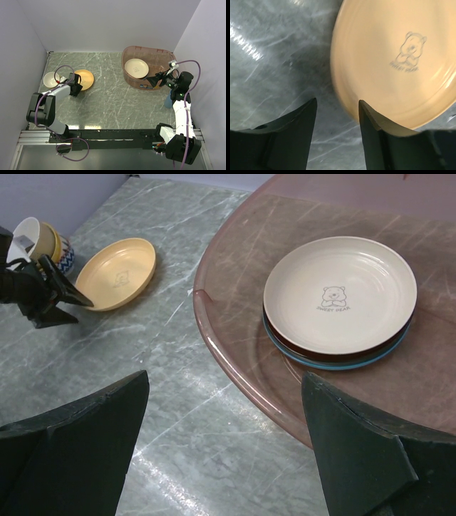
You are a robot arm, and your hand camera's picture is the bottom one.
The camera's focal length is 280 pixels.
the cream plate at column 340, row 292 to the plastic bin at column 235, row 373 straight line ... 0.24 m
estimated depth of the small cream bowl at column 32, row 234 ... 0.60 m
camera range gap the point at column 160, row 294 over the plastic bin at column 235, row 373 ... 0.32 m
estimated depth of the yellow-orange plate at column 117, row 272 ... 0.63 m
